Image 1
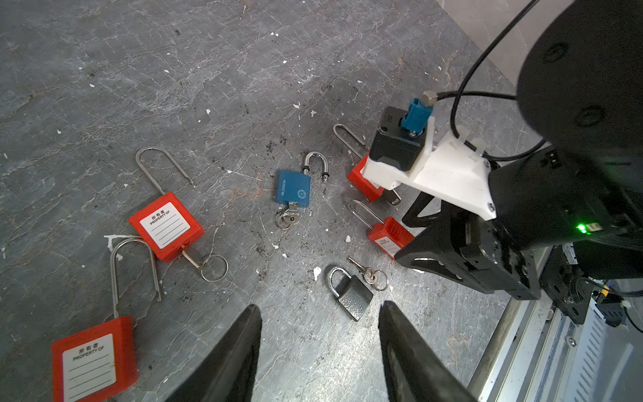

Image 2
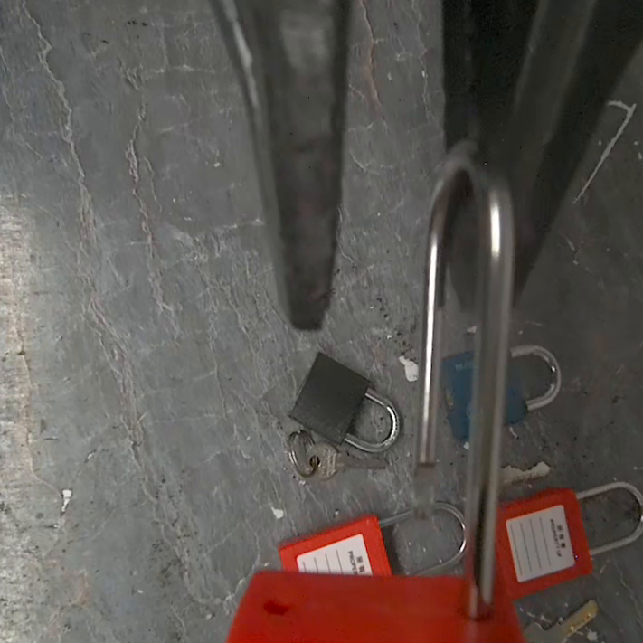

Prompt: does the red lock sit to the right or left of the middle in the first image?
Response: Left.

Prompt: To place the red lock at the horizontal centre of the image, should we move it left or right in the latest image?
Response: Left.

